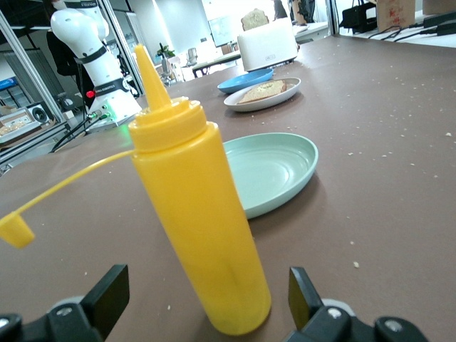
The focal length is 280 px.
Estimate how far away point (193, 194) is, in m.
0.132
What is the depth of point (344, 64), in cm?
80.8
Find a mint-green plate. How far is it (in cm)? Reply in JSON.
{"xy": [273, 165], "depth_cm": 36.9}
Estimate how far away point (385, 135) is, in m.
0.364
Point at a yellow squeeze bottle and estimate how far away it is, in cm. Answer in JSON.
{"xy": [179, 157], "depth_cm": 12.4}
